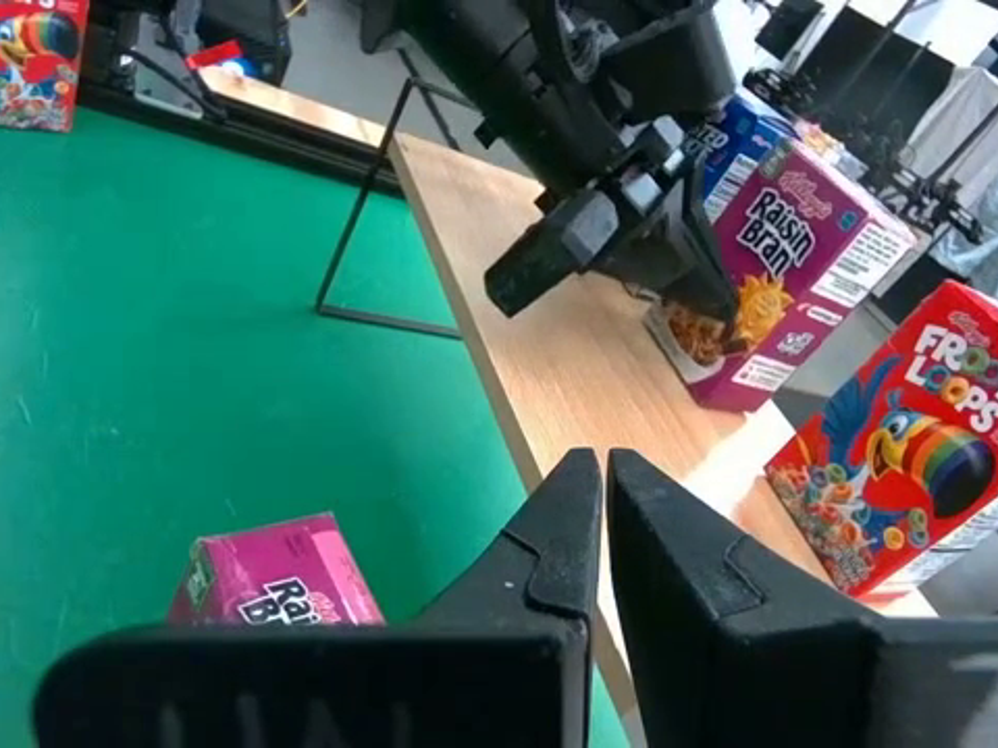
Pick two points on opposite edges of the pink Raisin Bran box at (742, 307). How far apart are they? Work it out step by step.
True span ≈ 12.3 cm
Endpoints: (680, 375), (855, 184)
Span in the image = √((855 − 680)² + (375 − 184)²) = 259 px
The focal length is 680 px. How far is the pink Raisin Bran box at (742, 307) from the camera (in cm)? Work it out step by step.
Distance from the camera = focal length × true span ÷ span in the image = 680 × 12.3 ÷ 259 = 32.3 cm
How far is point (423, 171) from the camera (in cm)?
38.9
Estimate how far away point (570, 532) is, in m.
0.075
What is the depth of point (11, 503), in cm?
28.4
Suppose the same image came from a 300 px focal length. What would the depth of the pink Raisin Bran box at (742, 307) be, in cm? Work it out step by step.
Distance from the camera = focal length × true span ÷ span in the image = 300 × 12.3 ÷ 259 = 14.2 cm
